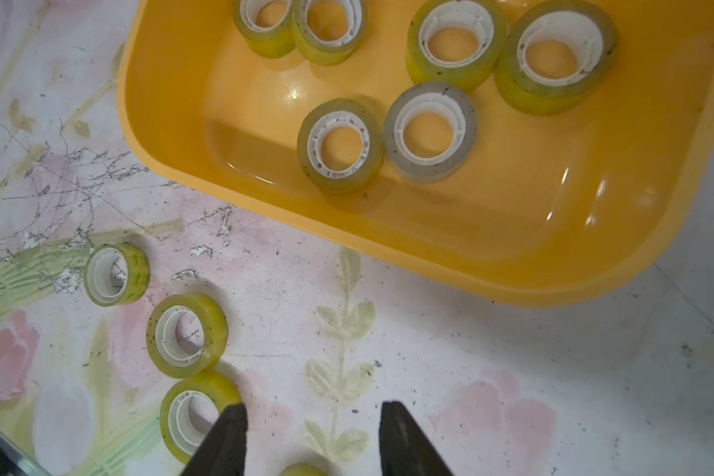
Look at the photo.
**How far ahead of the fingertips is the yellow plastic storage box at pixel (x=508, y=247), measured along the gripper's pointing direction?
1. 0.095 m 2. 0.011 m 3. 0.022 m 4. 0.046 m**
1

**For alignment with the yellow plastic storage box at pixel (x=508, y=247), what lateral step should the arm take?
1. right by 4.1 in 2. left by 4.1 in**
1

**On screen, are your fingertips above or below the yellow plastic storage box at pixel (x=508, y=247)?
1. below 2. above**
1

